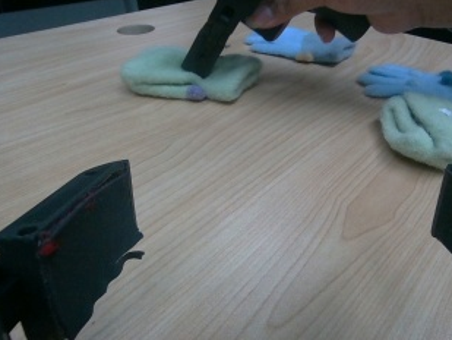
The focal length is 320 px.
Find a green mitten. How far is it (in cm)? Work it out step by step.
Position in the image: (154, 76)
Endpoints: (122, 67), (254, 80)
Span in pixels = √((254 − 122)² + (80 − 67)²) = 133 px
Actual span ≈ 11.5 cm
Depth = focal length × actual span / span in pixels = 320 × 11.5 / 133 = 27.7 cm
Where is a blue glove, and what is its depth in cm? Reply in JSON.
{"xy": [389, 79], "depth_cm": 29.3}
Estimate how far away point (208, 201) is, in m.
0.178
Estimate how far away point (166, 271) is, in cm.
14.3
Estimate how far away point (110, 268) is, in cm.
8.0
